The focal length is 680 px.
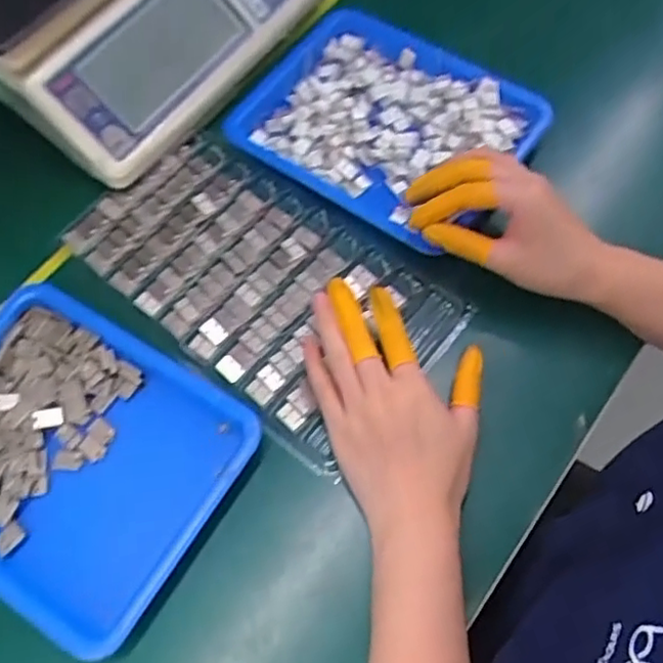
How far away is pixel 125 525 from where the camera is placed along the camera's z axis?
1.440 ft

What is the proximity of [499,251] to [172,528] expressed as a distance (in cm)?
27.7

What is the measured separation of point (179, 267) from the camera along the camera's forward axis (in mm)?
511

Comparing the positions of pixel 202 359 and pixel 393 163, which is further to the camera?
pixel 393 163

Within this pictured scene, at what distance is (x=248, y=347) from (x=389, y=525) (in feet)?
0.532

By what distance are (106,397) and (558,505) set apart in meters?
0.308

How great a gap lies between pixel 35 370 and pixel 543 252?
0.354m

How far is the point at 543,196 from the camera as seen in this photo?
0.440 meters

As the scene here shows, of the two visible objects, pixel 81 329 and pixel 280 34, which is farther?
pixel 280 34

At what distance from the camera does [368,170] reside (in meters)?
0.531

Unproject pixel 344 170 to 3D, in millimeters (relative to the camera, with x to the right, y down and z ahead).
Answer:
(10, -126, 528)

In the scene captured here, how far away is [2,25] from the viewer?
71.1 centimetres

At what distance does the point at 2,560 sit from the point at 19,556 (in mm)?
10

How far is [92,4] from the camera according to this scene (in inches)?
19.05

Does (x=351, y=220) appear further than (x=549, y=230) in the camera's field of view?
Yes

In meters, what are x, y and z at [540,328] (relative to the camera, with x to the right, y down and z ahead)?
(0.141, -0.002, 0.455)

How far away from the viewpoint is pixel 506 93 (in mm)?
540

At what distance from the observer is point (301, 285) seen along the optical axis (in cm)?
49.9

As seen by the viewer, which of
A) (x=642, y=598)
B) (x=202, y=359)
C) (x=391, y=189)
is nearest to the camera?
(x=642, y=598)

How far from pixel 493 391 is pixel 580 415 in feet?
0.198

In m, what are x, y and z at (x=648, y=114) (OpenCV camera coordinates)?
(0.609, -0.418, 1.302)

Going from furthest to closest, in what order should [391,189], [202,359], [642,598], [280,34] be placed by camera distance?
[280,34] > [391,189] > [202,359] > [642,598]

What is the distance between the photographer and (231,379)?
0.480 m
